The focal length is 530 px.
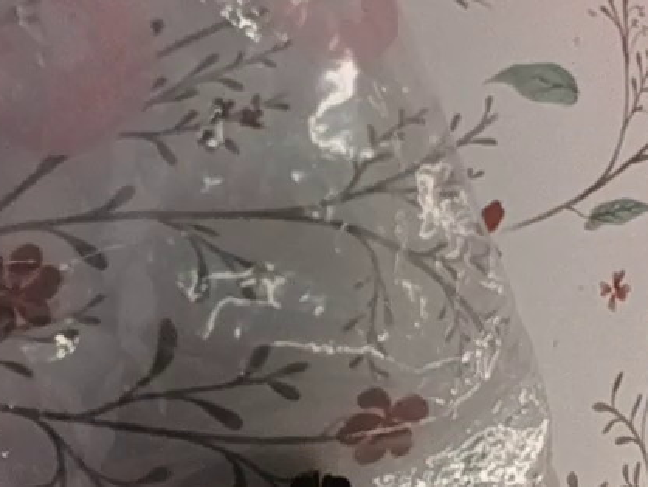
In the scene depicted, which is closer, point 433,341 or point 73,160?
point 73,160

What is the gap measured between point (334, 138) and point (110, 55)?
0.044 meters

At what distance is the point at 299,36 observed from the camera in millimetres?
94

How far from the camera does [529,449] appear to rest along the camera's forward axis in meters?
0.115

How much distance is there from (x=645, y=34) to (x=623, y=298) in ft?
0.243

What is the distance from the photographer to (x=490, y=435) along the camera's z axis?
0.111 meters

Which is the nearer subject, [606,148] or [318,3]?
[318,3]

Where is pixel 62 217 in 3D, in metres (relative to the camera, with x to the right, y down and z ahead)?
(-0.045, -0.004, 0.083)

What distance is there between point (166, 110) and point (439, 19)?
59 millimetres

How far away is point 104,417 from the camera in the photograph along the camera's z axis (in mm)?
86

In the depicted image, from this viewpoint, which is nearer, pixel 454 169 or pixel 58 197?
pixel 58 197

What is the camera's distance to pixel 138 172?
0.285 ft

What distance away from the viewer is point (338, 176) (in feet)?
0.319

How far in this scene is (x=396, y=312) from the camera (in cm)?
10.2

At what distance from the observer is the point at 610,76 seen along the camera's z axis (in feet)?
0.387

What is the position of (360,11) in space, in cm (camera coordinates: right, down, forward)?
(0.7, -4.6, 9.7)

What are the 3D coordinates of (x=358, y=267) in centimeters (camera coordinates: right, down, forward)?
(0.7, 0.5, 9.9)

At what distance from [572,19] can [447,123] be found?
49mm

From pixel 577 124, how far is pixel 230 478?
109 millimetres

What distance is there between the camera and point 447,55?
0.103 m
